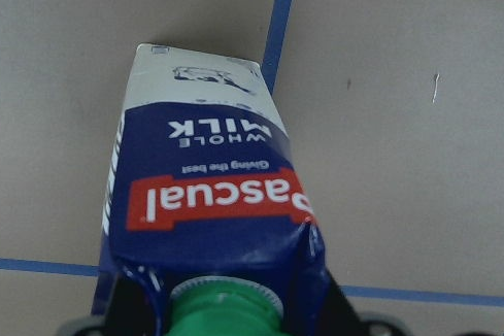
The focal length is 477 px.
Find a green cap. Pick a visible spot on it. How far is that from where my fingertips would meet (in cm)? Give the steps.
Where the fingertips would meet: pixel (221, 291), depth ≈ 16.0 cm
Green cap: pixel (225, 327), depth ≈ 11.9 cm
Ahead = object depth - fingertip depth = 11.9 - 16.0 = -4.1 cm
Right of the fingertips ≈ -0.2 cm
Down from the fingertips ≈ -0.6 cm
Distance = √(ahead² + right² + down²) = √((-4.1)² + (-0.2)² + (-0.6)²) = 4.1 cm
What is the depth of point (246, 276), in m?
0.123
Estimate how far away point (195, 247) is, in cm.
12.4
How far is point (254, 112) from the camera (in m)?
0.187
